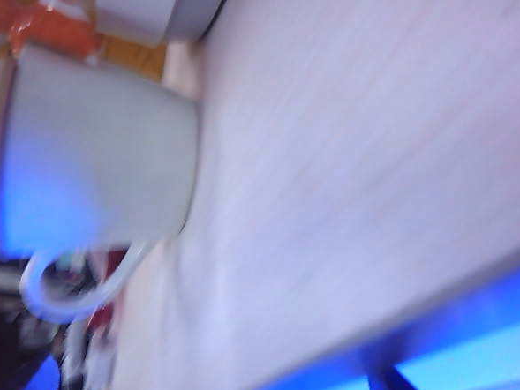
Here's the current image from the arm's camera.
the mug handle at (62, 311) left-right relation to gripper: Left
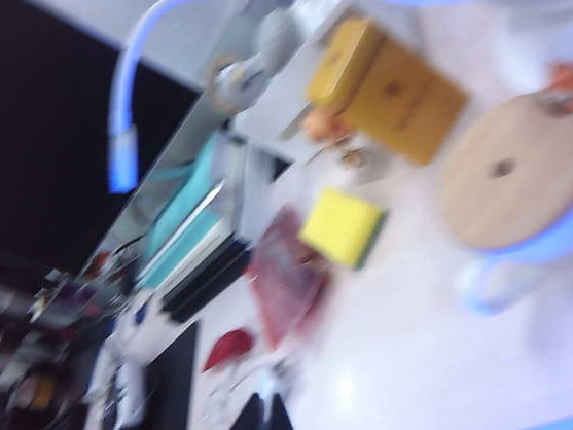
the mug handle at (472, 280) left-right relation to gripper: Right
